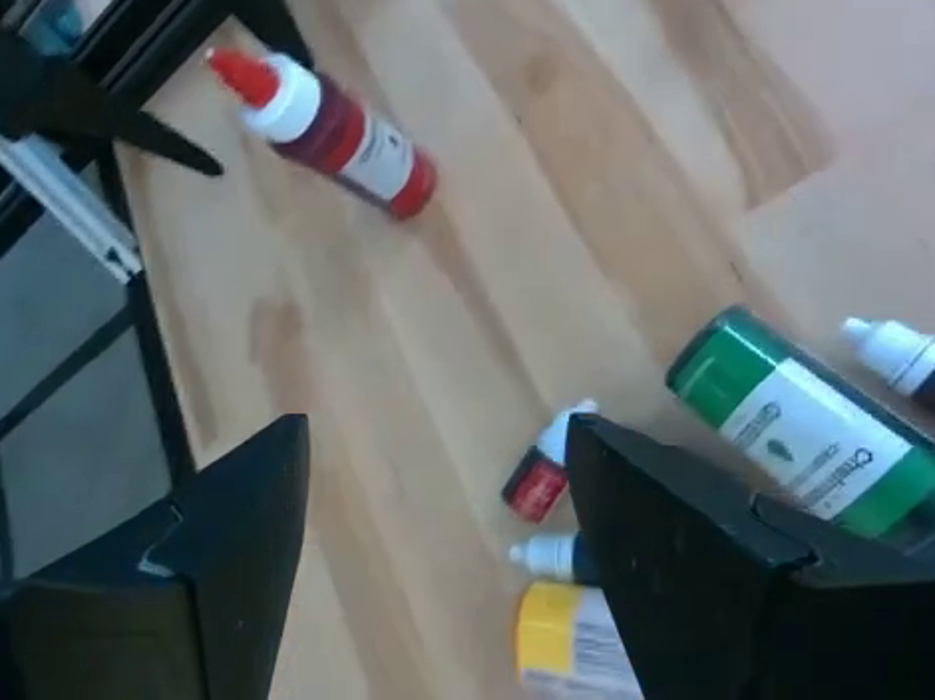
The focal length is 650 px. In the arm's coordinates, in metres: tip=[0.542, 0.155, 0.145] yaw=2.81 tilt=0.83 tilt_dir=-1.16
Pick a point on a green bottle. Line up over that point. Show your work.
Green bottle: pixel (864, 472)
Spot straight below the gripper: (671, 467)
Offset right in the picture: about 0.056 m
Offset up in the picture: about -0.003 m
Picture right, in the arm's axes = (cos(yaw), sin(yaw)) = (cos(2.81), sin(2.81)) = (-0.946, 0.326)
Picture up, in the arm's axes = (-sin(yaw), cos(yaw)) = (-0.326, -0.946)
Move = offset right * picture right + offset up * picture up = 0.056 * (-0.946, 0.326) + (-0.003) * (-0.326, -0.946) = (-0.052, 0.021) m
New position = tip + move = (0.542, 0.155) + (-0.052, 0.021) = (0.490, 0.176) m
Distance to move = sqrt((-0.052)^2 + 0.021^2) = 0.056 m
Lined up before the move (within 0.02 m)? 0.056 >= 0.02, so no
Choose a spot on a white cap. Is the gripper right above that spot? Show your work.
White cap: pixel (900, 352)
Spot straight below the gripper: (671, 467)
Offset right in the picture: about 0.068 m
Offset up in the picture: about 0.031 m
Picture right, in the arm's axes = (cos(yaw), sin(yaw)) = (cos(2.81), sin(2.81)) = (-0.946, 0.326)
Picture up, in the arm's axes = (-sin(yaw), cos(yaw)) = (-0.326, -0.946)
Move = offset right * picture right + offset up * picture up = 0.068 * (-0.946, 0.326) + 0.031 * (-0.326, -0.946) = (-0.074, -0.007) m
New position = tip + move = (0.542, 0.155) + (-0.074, -0.007) = (0.468, 0.148) m
Distance to move = sqrt((-0.074)^2 + (-0.007)^2) = 0.074 m
Lined up (within 0.02 m)? 0.074 >= 0.02, so no
